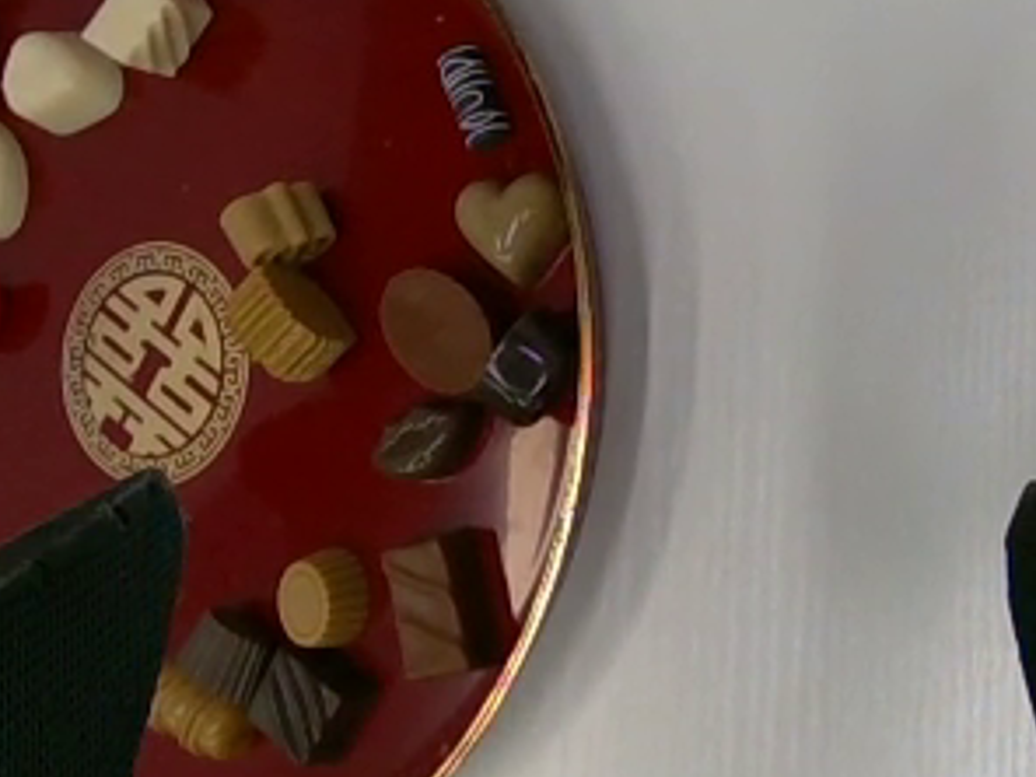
1. Jaw opening for the chocolate?
3.1 cm
2. Along the viewing direction, how far away is the chocolate?
34.1 cm
